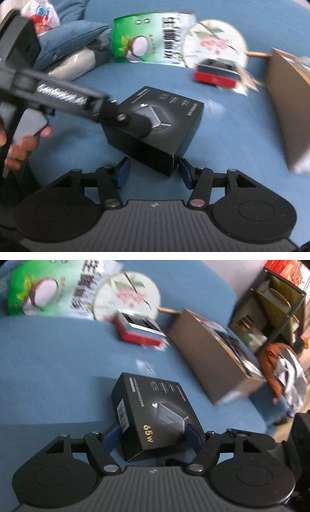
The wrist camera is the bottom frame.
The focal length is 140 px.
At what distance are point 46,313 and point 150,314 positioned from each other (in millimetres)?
307

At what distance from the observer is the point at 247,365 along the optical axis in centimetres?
39.2

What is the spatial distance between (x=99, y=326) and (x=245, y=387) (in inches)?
16.24

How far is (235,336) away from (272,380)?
29.0cm

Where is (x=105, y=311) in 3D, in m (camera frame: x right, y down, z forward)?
(-0.131, -0.221, 0.339)

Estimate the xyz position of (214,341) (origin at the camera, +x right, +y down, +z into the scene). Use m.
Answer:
(0.155, -0.128, 0.329)

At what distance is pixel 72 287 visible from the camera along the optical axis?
0.243 metres

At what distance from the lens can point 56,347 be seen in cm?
20.4

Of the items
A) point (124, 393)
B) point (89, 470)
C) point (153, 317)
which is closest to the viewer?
point (89, 470)

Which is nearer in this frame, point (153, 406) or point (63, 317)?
point (153, 406)

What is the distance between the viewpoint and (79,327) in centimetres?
27.1

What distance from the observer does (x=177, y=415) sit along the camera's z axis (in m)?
0.149

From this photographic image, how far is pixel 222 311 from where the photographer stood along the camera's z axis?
521 millimetres

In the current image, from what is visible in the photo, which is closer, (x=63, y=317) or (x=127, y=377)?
(x=127, y=377)

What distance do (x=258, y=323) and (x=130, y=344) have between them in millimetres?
1112

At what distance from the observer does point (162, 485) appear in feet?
0.159

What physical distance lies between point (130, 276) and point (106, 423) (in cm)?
36.7

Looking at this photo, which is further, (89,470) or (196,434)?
(196,434)

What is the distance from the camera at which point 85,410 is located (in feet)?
0.550

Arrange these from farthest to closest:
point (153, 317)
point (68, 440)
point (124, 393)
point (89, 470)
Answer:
point (153, 317)
point (124, 393)
point (68, 440)
point (89, 470)

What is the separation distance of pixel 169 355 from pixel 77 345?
241 millimetres

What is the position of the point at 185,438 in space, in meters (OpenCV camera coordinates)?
(0.033, 0.048, 0.141)

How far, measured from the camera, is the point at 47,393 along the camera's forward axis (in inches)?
5.92
